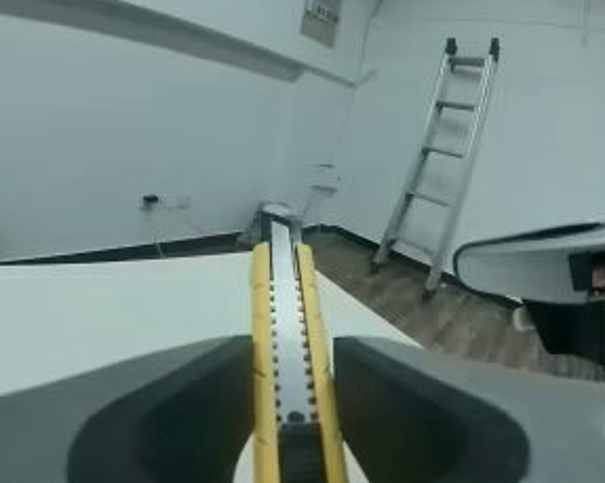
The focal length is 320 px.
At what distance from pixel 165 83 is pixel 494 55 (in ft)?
7.092

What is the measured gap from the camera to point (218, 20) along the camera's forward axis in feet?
4.866

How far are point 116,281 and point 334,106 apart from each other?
2.402m

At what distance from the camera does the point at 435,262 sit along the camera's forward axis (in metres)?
2.159

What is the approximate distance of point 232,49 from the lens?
67.52 inches

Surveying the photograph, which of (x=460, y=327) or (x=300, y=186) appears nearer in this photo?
(x=460, y=327)

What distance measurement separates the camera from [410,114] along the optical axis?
2.300m

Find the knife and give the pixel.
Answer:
[289, 420]

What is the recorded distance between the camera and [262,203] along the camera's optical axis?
7.865ft

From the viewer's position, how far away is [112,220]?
1648 millimetres

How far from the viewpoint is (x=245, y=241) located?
6.433 ft

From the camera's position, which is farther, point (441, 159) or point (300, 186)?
point (300, 186)

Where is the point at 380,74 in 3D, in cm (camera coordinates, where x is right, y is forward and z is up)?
(66.8, 236.6, 136.5)

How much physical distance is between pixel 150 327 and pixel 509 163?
2.368 metres

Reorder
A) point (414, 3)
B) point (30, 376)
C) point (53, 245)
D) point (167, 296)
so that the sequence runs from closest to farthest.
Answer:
point (30, 376) → point (167, 296) → point (53, 245) → point (414, 3)

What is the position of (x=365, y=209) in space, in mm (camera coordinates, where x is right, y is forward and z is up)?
(544, 2701, 263)

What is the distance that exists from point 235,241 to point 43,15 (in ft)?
6.064

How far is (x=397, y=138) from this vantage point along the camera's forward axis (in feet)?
7.880
